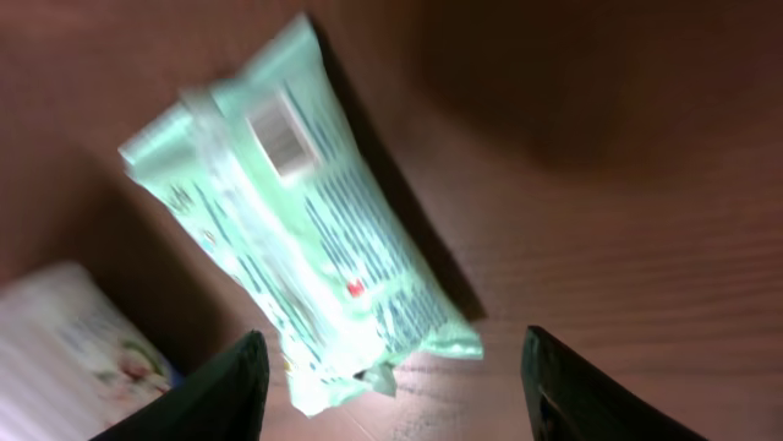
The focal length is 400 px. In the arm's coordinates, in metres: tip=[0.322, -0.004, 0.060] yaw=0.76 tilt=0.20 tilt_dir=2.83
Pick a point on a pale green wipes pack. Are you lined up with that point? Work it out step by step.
Pale green wipes pack: at (246, 158)
Spot straight below the gripper: (401, 281)
Offset right in the image ≈ -0.056 m
Offset up in the image ≈ 0.043 m
Image right, in the arm's axes = (cos(yaw), sin(yaw)) = (cos(0.76), sin(0.76)) = (0.725, 0.689)
Image up, in the arm's axes = (-sin(yaw), cos(yaw)) = (-0.689, 0.725)
Move = offset right * image right + offset up * image up = -0.056 * (0.725, 0.689) + 0.043 * (-0.689, 0.725) = (-0.070, -0.007) m
Target = tip + move = (0.322, -0.004) + (-0.070, -0.007) = (0.252, -0.011) m
Distance to move = sqrt((-0.070)^2 + (-0.007)^2) = 0.070 m
Lined up (within 0.02 m)? 0.070 >= 0.02, so no
